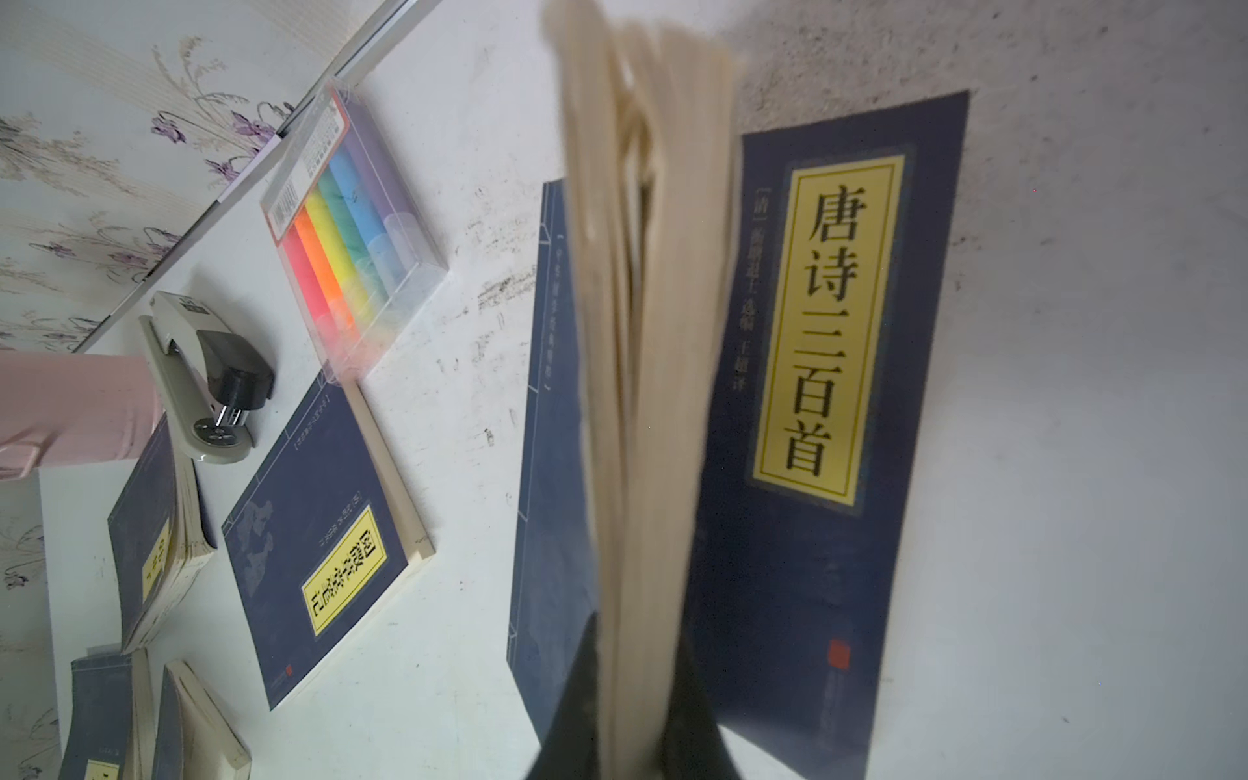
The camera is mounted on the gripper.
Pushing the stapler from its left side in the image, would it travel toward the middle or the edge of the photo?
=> the middle
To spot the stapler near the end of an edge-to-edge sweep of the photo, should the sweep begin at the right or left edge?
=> right
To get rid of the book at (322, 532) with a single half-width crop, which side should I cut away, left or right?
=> left
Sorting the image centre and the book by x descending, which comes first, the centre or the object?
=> the centre
